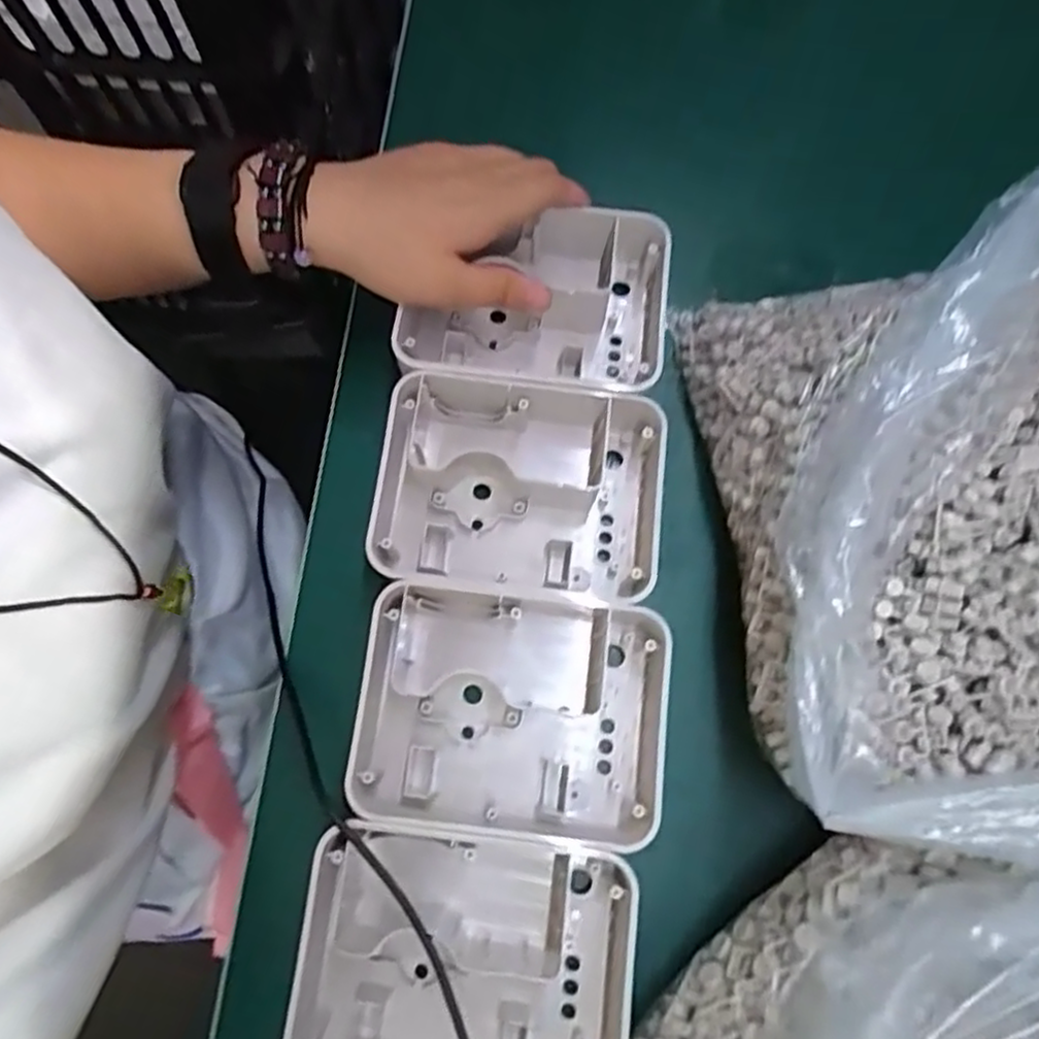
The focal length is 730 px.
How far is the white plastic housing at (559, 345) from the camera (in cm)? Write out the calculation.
Edge pixels: (398, 306), (665, 333)
Physical size: about 13.8 cm
Apparent size = sqrt((665 - 398)^2 + (333 - 306)^2) = 268 px
Depth = focal length * physical size / apparent size = 730 * 13.8 / 268 = 37.6 cm
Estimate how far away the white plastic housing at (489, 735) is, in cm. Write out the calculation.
Edge pixels: (359, 694), (663, 735)
Physical size: about 13.5 cm
Apparent size = sqrt((663 - 359)^2 + (735 - 694)^2) = 307 px
Depth = focal length * physical size / apparent size = 730 * 13.5 / 307 = 32.1 cm
